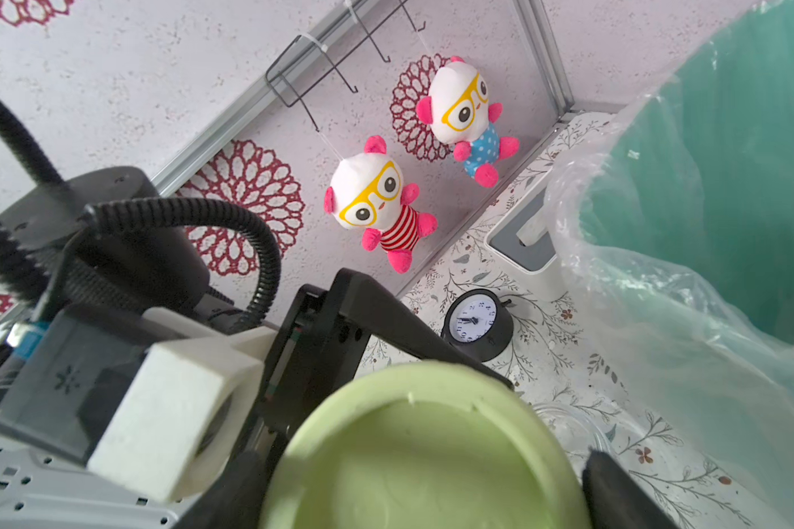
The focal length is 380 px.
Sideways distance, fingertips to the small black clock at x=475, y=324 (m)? Right: 0.065 m
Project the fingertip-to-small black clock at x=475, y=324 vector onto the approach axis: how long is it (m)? About 0.359 m
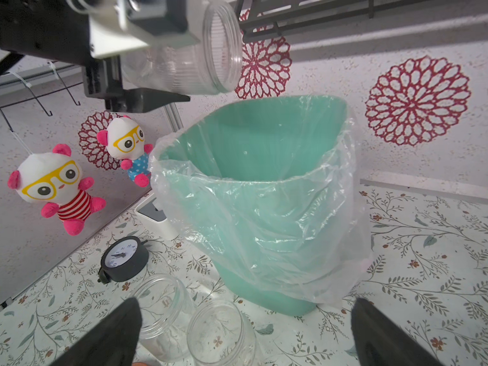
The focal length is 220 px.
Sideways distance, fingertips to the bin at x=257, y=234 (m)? Right: 0.009 m
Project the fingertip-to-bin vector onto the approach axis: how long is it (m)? About 0.098 m
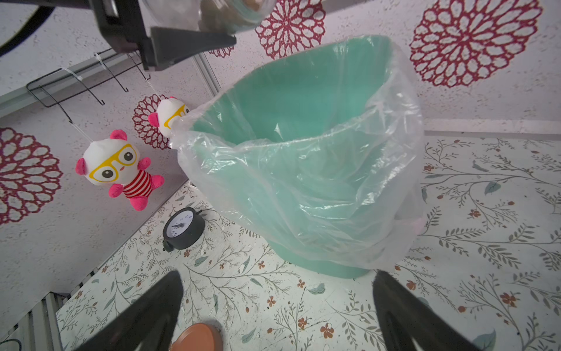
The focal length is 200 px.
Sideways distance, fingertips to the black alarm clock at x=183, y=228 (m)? Left: 0.228 m
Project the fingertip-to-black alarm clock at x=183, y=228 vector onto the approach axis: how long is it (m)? About 0.294 m
